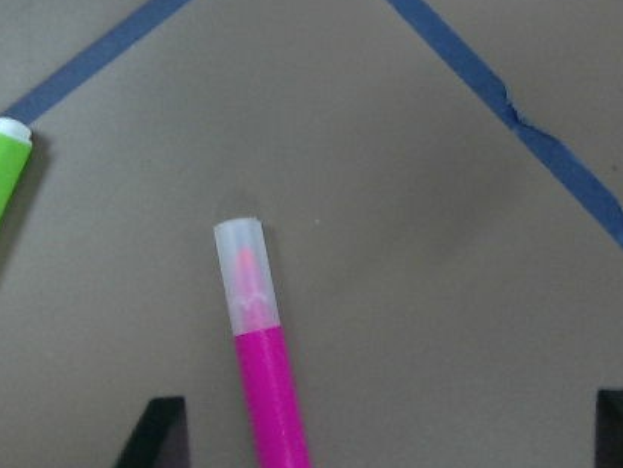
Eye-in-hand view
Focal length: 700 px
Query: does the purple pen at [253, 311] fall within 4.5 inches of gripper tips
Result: yes
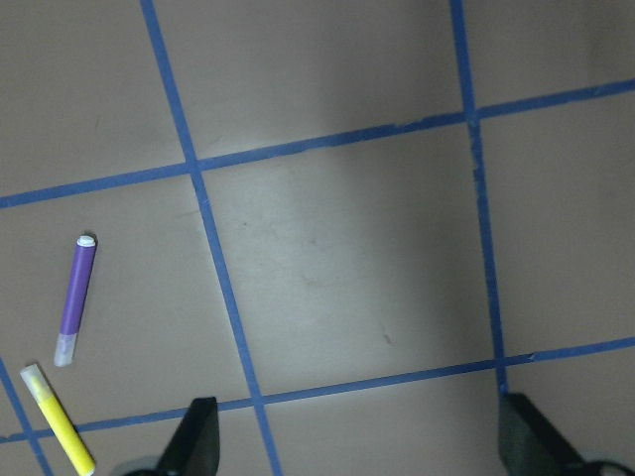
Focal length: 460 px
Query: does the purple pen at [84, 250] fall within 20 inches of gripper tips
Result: yes
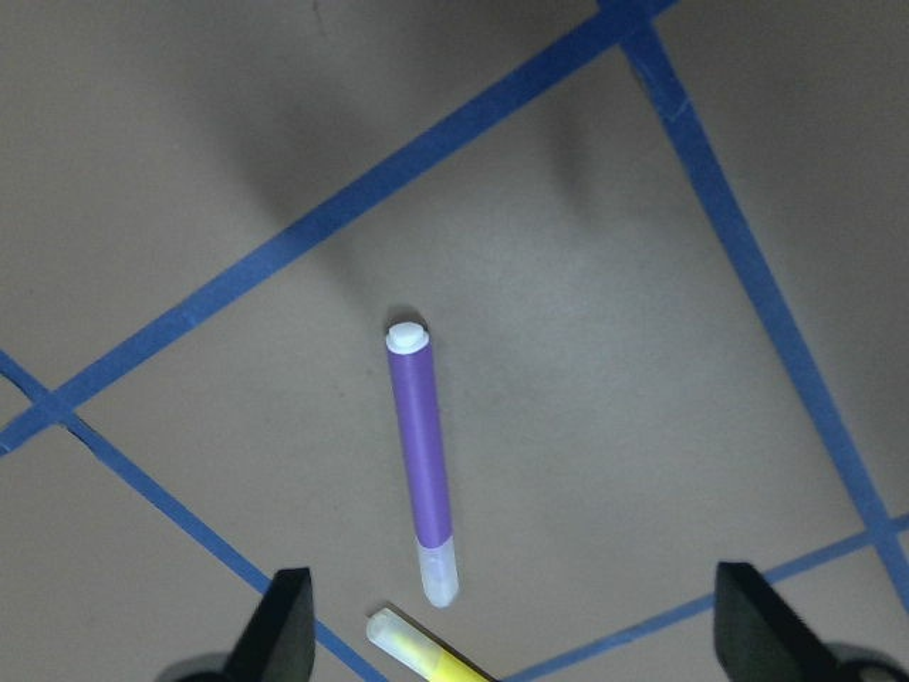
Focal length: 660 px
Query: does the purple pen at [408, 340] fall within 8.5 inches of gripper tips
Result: yes
